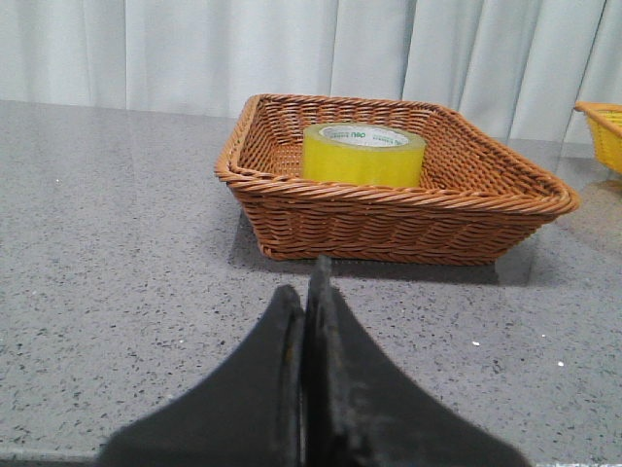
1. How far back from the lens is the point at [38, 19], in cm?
about 70.4 centimeters
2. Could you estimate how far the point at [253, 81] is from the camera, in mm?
about 751 millimeters
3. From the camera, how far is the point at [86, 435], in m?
about 0.192 meters
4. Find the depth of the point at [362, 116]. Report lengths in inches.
about 23.6 inches
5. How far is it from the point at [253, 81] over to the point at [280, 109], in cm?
about 18.6 centimeters
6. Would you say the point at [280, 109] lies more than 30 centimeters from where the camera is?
yes
